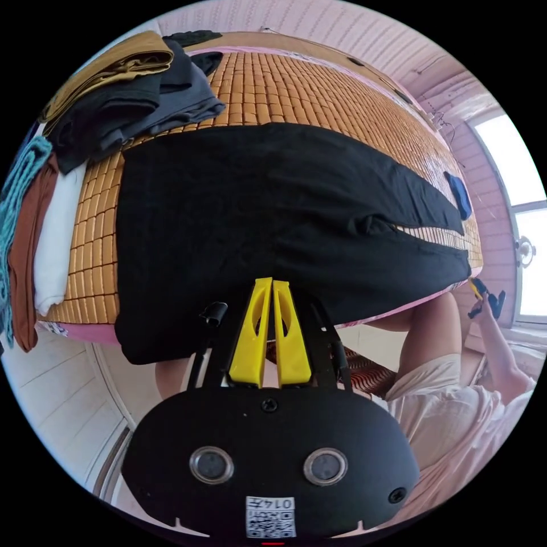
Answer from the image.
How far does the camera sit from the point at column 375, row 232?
22.8cm
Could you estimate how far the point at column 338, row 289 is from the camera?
21.2cm
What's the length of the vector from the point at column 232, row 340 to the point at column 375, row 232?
26.4cm
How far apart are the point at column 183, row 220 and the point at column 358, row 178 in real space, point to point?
28.5cm
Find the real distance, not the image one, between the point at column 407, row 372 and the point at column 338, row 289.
38.4cm
